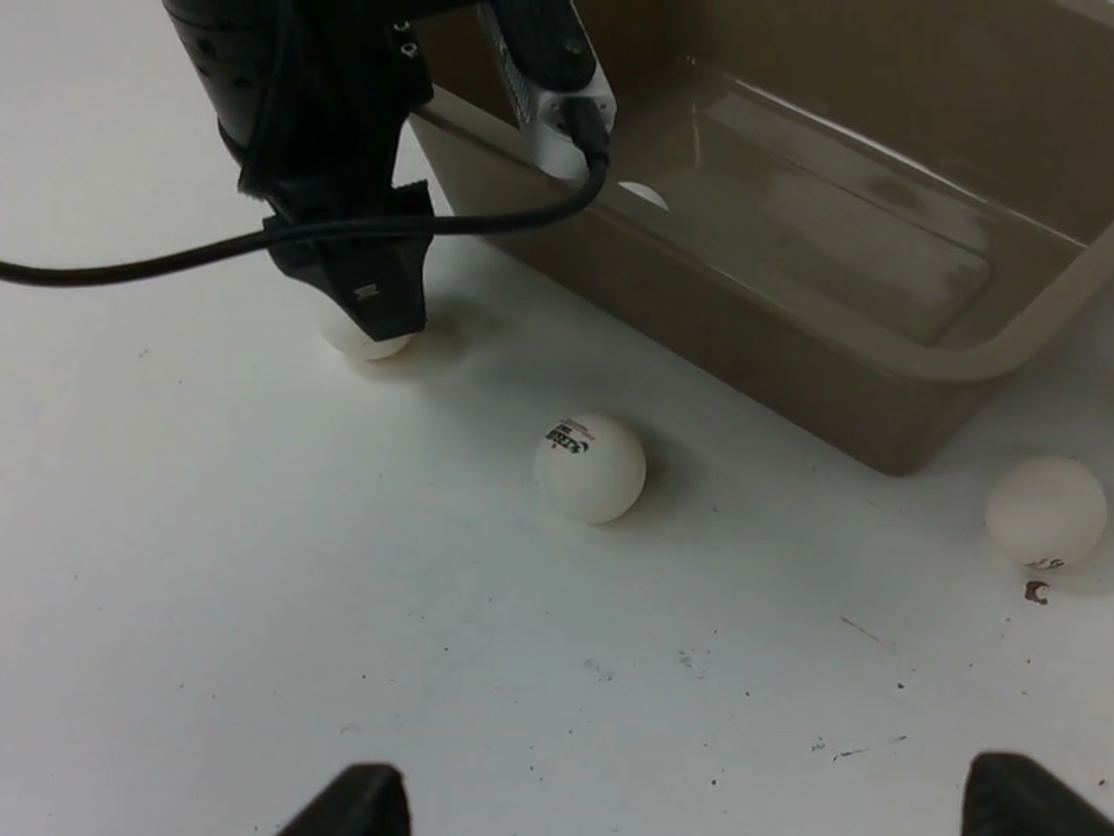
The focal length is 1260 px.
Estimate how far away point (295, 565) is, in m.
0.451
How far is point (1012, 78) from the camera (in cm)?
54.1
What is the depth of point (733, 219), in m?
0.569
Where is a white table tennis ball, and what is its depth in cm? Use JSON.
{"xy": [1044, 504], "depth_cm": 42.8}
